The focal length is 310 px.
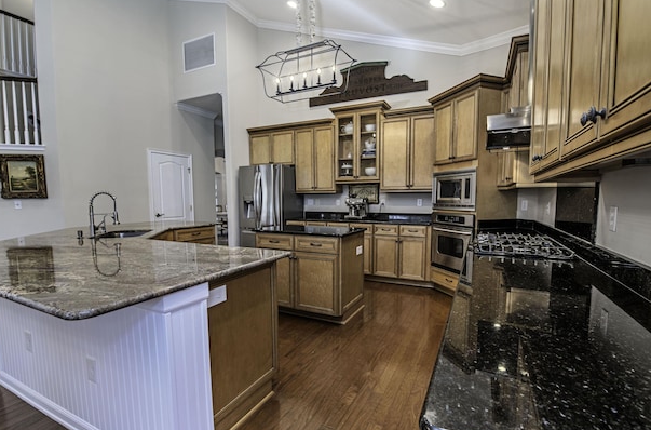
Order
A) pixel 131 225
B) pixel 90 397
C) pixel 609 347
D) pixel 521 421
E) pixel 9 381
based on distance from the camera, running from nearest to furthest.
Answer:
pixel 521 421 → pixel 609 347 → pixel 90 397 → pixel 9 381 → pixel 131 225

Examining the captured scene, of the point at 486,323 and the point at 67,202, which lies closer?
the point at 486,323

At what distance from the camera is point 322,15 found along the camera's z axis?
4.69m

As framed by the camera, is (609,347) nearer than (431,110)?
Yes

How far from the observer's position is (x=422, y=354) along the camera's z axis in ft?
7.81

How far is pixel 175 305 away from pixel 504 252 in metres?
1.68

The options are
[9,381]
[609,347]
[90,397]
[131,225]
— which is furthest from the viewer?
[131,225]

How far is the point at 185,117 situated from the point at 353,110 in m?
3.29

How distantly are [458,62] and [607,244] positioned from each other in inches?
149

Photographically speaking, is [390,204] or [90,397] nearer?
[90,397]

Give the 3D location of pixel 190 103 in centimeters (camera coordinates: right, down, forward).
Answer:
(-247, -205, 571)

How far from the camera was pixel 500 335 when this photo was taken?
2.43ft

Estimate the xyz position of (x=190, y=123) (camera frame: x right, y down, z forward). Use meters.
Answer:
(-2.59, -1.75, 5.97)

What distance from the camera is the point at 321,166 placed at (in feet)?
16.7

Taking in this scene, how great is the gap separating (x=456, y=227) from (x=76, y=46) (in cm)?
573

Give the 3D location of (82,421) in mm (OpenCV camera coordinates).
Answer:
(-1266, 1080, 1615)

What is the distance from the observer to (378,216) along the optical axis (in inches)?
195

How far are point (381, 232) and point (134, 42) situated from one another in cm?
501

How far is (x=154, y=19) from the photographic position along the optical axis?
5357mm

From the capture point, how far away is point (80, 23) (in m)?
4.47

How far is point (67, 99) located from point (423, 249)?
5.33 metres

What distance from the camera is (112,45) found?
482 cm

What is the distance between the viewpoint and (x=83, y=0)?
447cm
